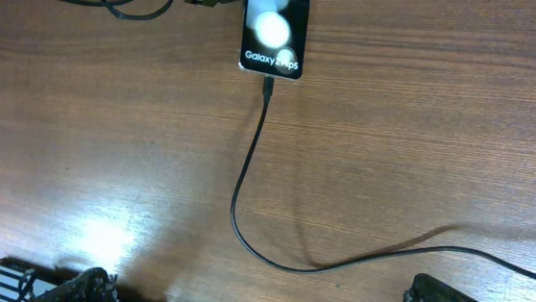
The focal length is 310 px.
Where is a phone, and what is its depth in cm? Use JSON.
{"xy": [272, 49], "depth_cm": 33.7}
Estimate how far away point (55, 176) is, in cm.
46.1
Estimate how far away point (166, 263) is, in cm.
40.4
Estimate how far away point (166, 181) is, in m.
0.40
